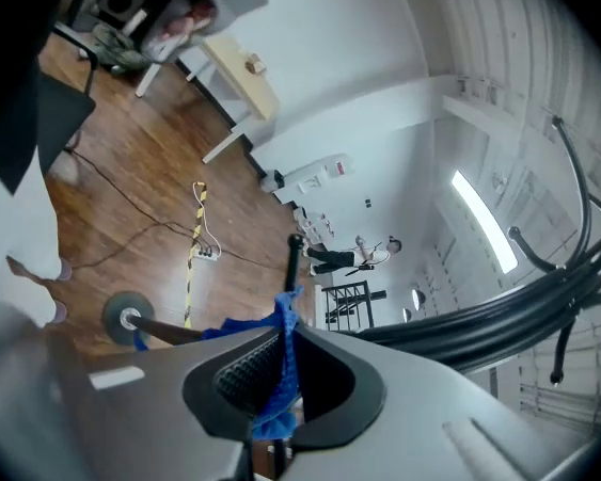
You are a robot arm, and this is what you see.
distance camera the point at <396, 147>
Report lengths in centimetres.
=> 206.4 centimetres or so.
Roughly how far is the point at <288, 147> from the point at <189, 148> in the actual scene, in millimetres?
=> approx 1270 millimetres
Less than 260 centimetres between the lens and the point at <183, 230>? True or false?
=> true
